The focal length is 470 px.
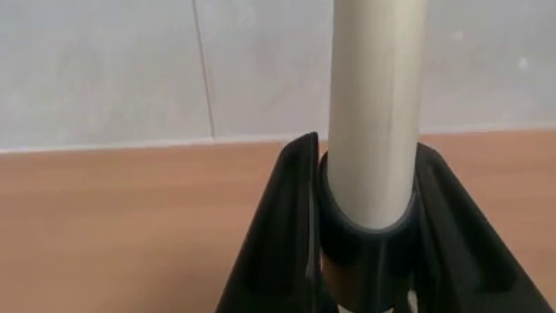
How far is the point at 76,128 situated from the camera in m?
0.717

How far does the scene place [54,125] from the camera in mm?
713

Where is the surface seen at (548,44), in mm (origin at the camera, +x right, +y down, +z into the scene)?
(404, -168, 655)

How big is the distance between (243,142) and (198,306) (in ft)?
0.965

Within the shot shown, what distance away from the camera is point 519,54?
66.9 cm

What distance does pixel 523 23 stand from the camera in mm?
648

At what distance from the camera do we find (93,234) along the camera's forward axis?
53.4 centimetres

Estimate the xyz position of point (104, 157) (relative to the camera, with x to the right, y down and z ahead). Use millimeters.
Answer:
(-232, 2, 657)

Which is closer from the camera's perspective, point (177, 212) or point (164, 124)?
point (177, 212)

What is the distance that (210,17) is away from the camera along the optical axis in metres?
0.634

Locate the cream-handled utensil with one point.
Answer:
(378, 71)

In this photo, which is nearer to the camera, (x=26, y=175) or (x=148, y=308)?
(x=148, y=308)

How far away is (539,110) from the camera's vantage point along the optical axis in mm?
720

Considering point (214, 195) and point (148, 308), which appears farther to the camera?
point (214, 195)

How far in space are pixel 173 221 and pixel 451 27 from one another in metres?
0.463

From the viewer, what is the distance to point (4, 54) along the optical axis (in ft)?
2.136

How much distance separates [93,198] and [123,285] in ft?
0.499

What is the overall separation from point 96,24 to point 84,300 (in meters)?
0.359
